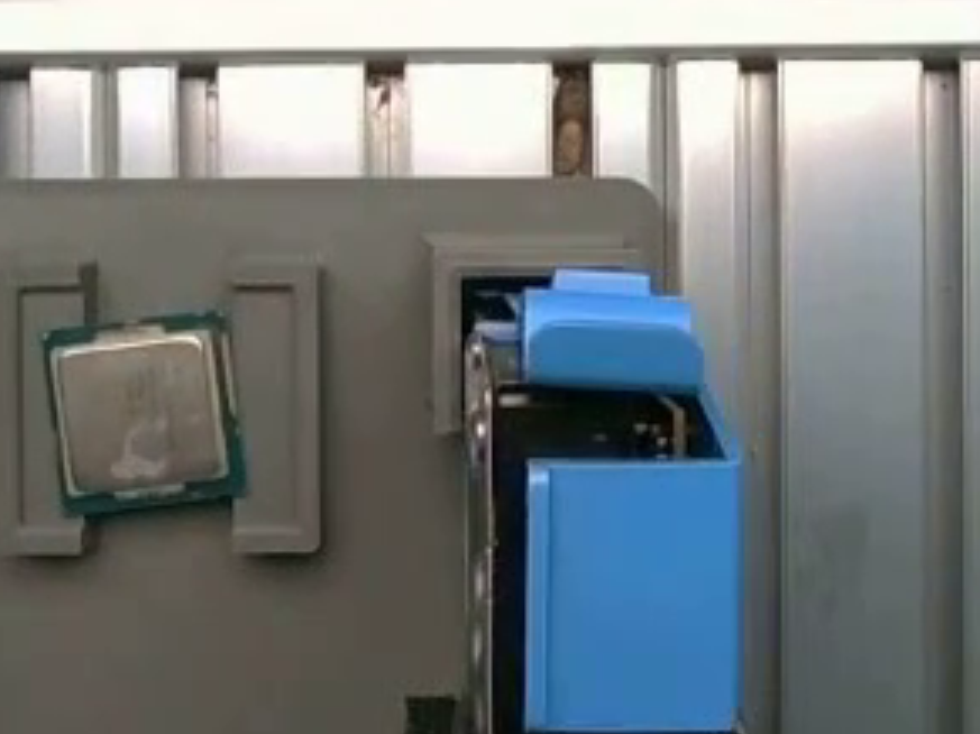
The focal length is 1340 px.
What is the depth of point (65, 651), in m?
0.277
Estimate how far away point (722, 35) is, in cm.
28.6
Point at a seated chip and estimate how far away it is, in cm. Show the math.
Pixel: (146, 422)
Edges: (133, 325), (155, 502)
Span in the image = √((155 - 133)² + (502 - 325)²) = 178 px
Physical span ≈ 3.6 cm
Distance from the camera = focal length · physical span / span in the image = 1340 · 3.6 / 178 = 27.1 cm
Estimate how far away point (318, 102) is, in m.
0.284
